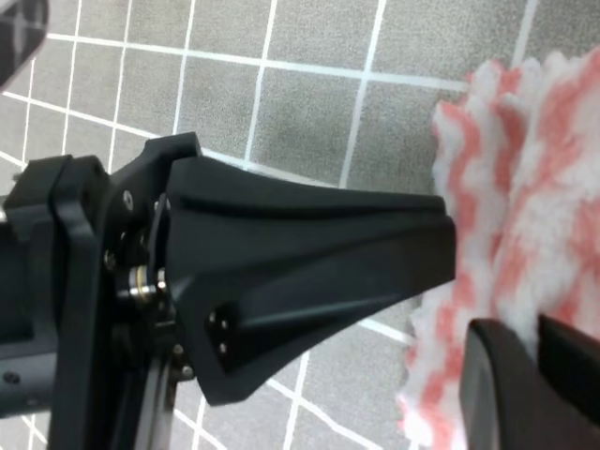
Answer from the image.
**Question:** What's the range from the camera to point column 73, row 61? Roughly is fine.
**Answer:** 303 millimeters

**Question:** Can you tell if point column 321, row 127 is more than 400 millimeters away from the camera? True or false?
**Answer:** false

**Question:** Is point column 418, row 36 more remote from the camera than point column 41, row 75? True or false?
**Answer:** false

**Question:** What is the distance between the camera and point column 277, row 288? Roughly is fine.
**Answer:** 122 millimeters

**Question:** Checking: how far is point column 418, row 36 from point column 247, row 262? Roughly is fine.
**Answer:** 96 millimeters

**Question:** Can you measure point column 73, row 61 to point column 41, row 75? Roughly is fine.
**Answer:** 37 millimeters

**Question:** What's the distance from my viewpoint to point column 331, row 155? Roughly is fine.
**Answer:** 193 millimeters

